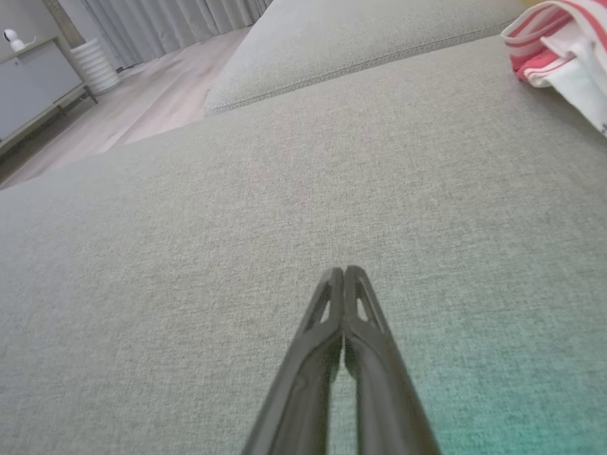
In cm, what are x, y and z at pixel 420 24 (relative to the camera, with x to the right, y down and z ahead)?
(16.7, -29.1, 49.8)

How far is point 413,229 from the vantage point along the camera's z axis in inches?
6.19

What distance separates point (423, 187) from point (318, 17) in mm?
621

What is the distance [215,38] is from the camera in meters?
3.225

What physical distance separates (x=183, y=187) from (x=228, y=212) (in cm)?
6.4

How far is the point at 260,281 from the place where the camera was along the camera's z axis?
0.166m

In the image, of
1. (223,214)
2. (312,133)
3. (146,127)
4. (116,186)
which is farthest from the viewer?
(146,127)

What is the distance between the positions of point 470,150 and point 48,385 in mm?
245

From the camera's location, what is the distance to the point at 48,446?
5.99 inches

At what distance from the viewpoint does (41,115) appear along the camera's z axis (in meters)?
2.312

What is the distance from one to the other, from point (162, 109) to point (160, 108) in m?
0.055

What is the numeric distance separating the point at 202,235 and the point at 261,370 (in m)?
0.097

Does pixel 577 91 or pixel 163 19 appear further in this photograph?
pixel 163 19

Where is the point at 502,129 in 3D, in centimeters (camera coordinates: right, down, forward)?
(11.3, -5.6, 19.0)

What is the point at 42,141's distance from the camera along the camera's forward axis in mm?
2414

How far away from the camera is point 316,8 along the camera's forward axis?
741mm

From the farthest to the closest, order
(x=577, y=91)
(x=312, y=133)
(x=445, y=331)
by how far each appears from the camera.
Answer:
(x=312, y=133) → (x=577, y=91) → (x=445, y=331)

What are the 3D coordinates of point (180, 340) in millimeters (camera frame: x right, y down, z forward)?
(-55, 51, 159)

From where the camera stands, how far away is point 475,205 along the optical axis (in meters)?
0.155

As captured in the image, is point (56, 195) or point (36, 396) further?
point (56, 195)

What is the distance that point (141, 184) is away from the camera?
0.291 metres

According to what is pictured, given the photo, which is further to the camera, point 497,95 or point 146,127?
point 146,127

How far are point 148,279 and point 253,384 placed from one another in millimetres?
95
